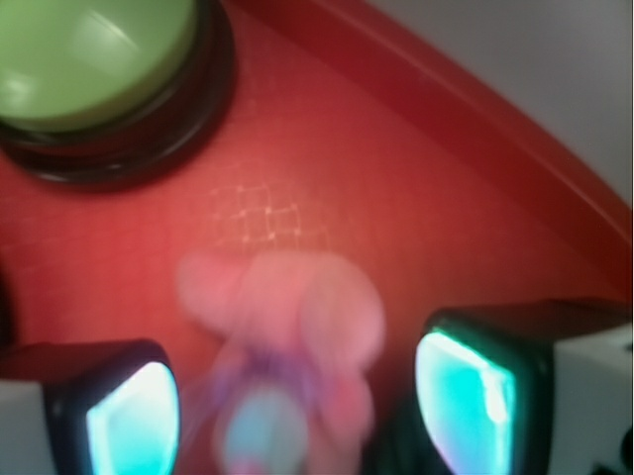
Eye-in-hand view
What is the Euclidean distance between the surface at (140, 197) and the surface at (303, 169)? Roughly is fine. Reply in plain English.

The real-world distance between the surface at (140, 197) and the surface at (303, 169) is approximately 57 millimetres.

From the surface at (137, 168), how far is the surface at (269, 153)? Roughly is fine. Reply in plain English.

The distance from the surface at (137, 168) to the surface at (269, 153) is 46 millimetres.

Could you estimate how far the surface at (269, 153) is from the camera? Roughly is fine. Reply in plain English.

From the viewpoint of this photo, the surface at (269, 153) is 116 millimetres away.

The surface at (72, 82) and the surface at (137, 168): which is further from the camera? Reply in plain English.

In terms of distance to the camera, between the surface at (72, 82) and the surface at (137, 168) the larger belongs to the surface at (137, 168).

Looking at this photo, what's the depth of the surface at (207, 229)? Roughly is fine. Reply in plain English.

Along the camera's viewing axis, the surface at (207, 229) is 110 millimetres out.

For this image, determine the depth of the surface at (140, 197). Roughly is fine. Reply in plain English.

The surface at (140, 197) is at a depth of 110 millimetres.

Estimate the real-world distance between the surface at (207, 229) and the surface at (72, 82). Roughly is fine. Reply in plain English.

A string stretched from the surface at (207, 229) to the surface at (72, 82) would measure 58 millimetres.

